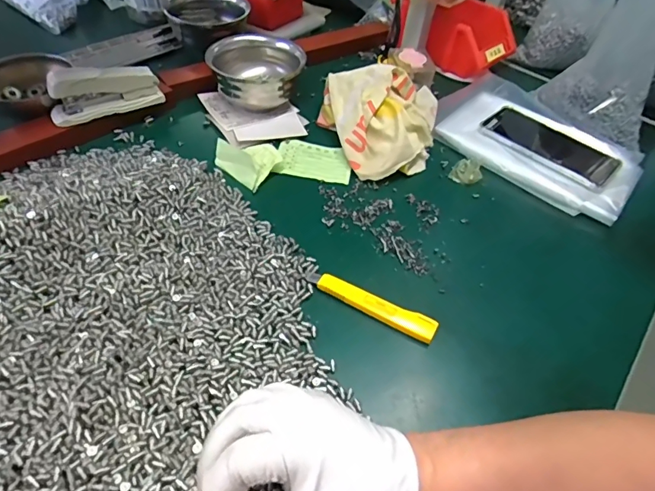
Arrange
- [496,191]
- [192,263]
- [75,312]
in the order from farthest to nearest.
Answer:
1. [496,191]
2. [192,263]
3. [75,312]

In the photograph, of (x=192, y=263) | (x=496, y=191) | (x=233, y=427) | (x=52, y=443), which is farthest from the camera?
(x=496, y=191)

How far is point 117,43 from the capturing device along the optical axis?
0.69m

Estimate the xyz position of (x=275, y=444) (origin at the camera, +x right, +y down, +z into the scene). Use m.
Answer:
(-0.026, 0.102, 0.231)

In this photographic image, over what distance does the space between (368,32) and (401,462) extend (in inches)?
26.51

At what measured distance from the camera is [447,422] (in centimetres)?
35.0

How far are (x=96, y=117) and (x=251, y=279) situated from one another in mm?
292

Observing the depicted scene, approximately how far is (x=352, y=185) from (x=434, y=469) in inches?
12.99

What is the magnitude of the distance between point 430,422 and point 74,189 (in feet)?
1.27

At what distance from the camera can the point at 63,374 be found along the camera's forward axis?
1.124 ft

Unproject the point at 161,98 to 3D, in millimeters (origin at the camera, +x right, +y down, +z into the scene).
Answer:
(-207, -184, 558)

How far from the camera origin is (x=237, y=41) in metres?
0.59

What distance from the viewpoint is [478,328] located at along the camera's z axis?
405mm

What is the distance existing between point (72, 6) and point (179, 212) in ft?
1.64

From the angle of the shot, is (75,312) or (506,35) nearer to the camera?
(75,312)

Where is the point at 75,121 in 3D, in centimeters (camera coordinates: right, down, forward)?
(-29.0, -14.3, 51.6)

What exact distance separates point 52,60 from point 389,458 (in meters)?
0.60

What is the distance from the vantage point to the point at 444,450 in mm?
273

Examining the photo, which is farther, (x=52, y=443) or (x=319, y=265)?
(x=319, y=265)

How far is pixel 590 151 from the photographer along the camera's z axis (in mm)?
606

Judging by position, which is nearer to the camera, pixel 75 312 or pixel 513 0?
pixel 75 312

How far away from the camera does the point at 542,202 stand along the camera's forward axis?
1.711 feet

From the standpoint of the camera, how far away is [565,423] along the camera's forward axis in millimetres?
305
